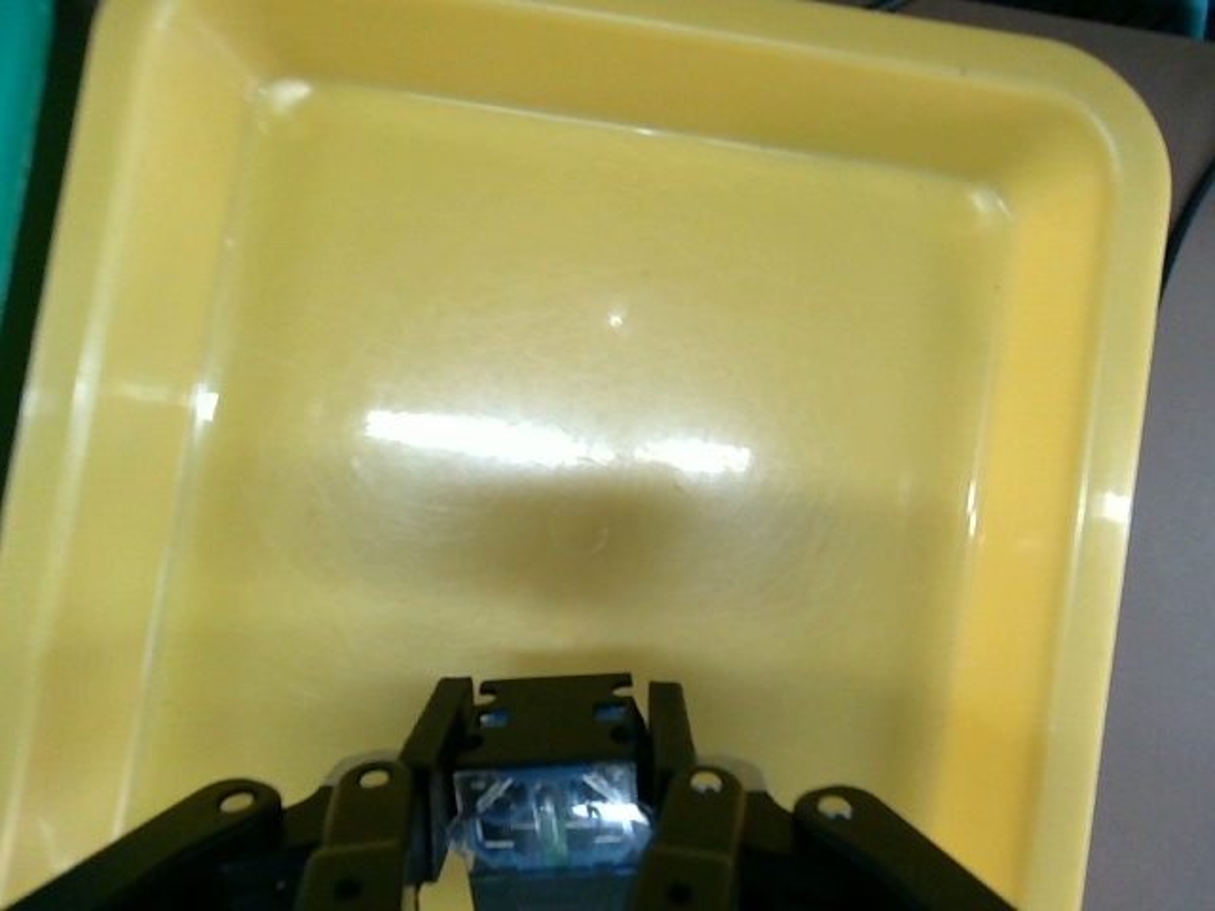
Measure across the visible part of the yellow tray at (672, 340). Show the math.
True size ≈ 26.5 cm
Edges: (19, 444), (1133, 458)
Apparent size = √((1133 − 19)² + (458 − 444)²) = 1114 px
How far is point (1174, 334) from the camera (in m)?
0.207
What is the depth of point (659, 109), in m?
0.199
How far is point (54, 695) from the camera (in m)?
0.174
